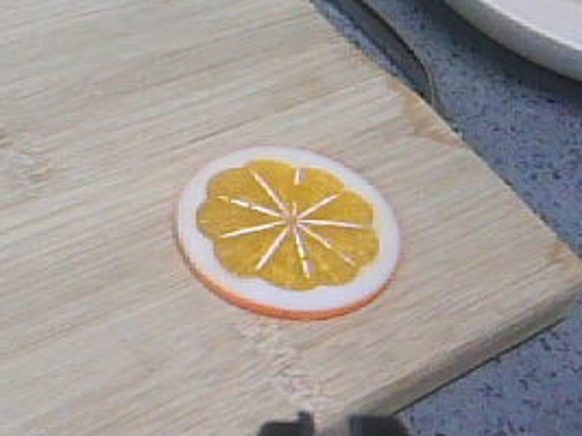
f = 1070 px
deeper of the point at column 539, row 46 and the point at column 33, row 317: point at column 539, row 46
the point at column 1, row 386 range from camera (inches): 9.4
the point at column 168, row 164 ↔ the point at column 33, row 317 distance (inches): 2.4
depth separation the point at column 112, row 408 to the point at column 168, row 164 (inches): 2.1
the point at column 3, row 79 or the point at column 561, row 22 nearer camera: point at column 3, row 79
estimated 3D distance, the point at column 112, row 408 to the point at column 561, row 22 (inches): 9.1
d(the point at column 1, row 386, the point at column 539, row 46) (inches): 7.8
